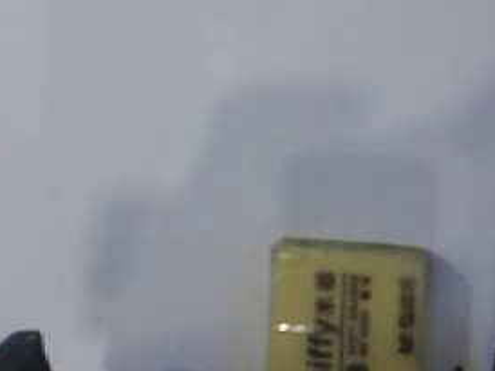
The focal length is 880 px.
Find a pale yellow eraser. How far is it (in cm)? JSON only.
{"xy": [349, 301], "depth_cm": 11.9}
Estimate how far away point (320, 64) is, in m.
0.131
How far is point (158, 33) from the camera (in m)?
0.136
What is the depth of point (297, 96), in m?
0.132
